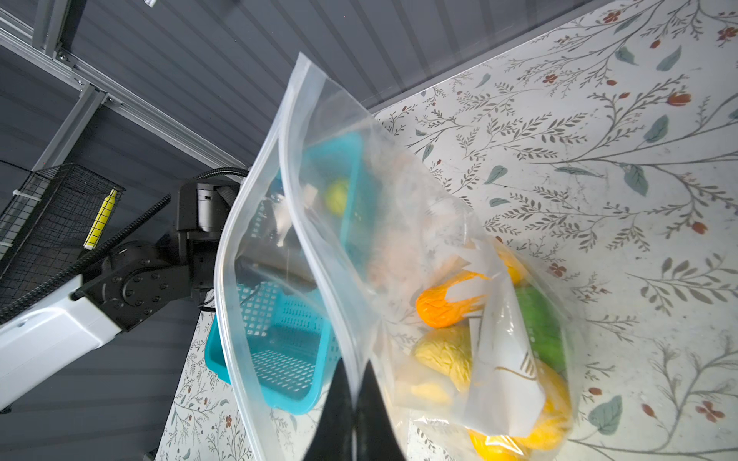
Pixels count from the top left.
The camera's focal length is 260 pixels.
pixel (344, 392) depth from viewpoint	7 cm.
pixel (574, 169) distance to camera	30 cm.
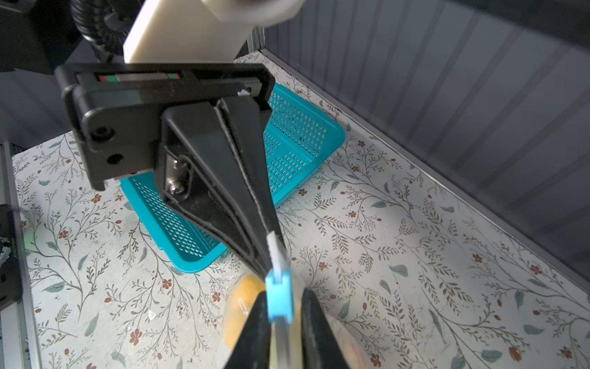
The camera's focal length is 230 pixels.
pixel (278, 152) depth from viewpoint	54 cm.
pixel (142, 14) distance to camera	8 cm.
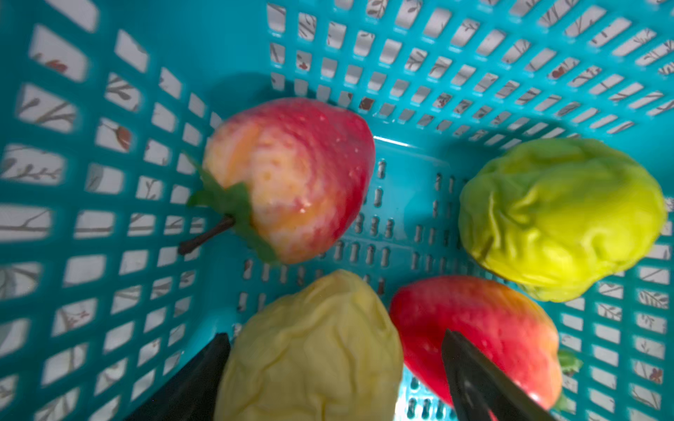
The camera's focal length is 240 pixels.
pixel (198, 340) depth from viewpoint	11 cm.
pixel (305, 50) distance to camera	9 cm.
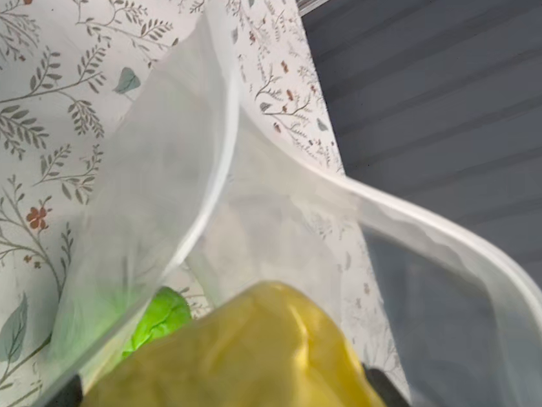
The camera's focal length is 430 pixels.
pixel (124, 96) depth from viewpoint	32 cm.
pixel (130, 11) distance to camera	35 cm.
